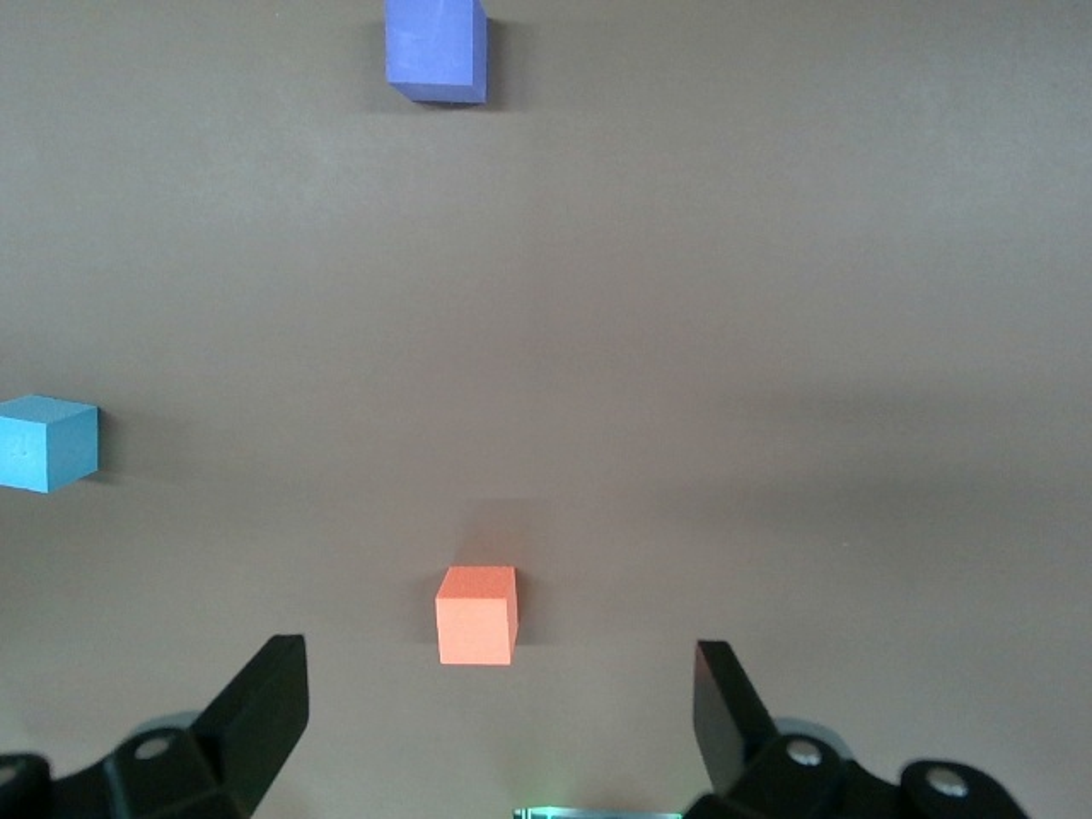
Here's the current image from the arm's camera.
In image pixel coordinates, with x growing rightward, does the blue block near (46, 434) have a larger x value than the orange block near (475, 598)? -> no
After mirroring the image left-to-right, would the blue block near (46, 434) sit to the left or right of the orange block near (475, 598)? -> right
